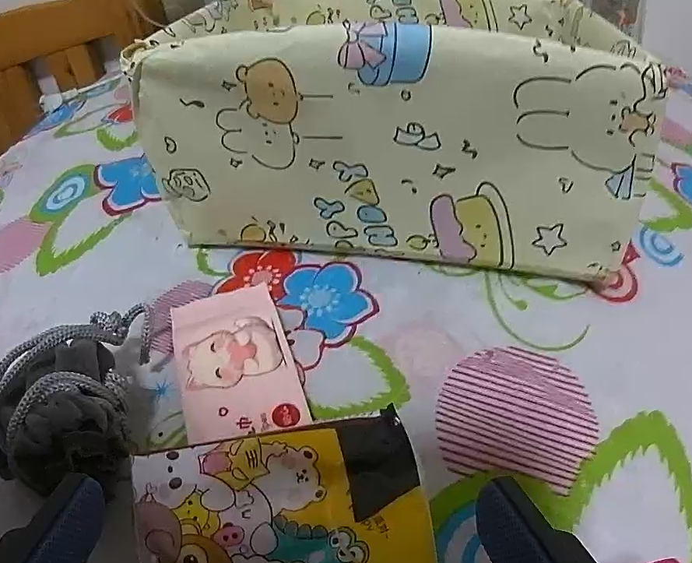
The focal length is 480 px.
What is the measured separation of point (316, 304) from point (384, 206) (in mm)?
46

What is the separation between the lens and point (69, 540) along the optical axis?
7.6 centimetres

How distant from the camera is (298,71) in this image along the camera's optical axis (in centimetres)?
14.3

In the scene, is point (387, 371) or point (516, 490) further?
point (387, 371)

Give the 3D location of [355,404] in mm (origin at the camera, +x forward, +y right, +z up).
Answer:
(153, 3, -40)

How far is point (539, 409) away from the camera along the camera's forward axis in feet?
0.484

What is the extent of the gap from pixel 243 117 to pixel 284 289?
0.232ft

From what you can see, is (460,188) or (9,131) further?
(9,131)

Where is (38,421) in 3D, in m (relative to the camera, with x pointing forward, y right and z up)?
(0.113, -0.088, -0.038)

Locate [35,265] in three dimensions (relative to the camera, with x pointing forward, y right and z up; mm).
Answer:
(225, -169, 14)

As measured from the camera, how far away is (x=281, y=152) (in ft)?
0.554

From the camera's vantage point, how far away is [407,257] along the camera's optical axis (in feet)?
0.646

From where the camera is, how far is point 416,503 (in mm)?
104

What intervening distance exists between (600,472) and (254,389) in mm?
116

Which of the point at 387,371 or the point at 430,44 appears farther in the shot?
the point at 387,371

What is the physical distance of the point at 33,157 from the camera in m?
0.337

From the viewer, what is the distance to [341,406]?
0.153 metres

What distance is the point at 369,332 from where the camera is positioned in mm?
176

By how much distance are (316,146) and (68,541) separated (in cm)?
14.1

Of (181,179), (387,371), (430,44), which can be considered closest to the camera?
(430,44)

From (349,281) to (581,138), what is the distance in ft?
0.350

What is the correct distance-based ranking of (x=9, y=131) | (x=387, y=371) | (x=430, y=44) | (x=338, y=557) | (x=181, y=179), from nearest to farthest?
1. (x=338, y=557)
2. (x=430, y=44)
3. (x=387, y=371)
4. (x=181, y=179)
5. (x=9, y=131)

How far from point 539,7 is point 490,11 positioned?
0.100 feet
